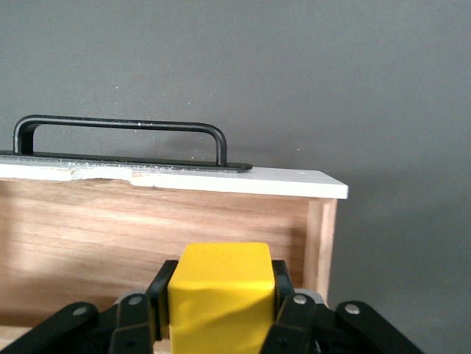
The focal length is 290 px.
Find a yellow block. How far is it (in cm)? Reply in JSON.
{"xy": [221, 285], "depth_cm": 12.4}
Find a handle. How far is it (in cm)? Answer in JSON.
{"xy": [23, 133], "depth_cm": 21.8}
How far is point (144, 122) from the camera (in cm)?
21.3
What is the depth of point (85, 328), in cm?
10.3
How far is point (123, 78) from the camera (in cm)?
35.5
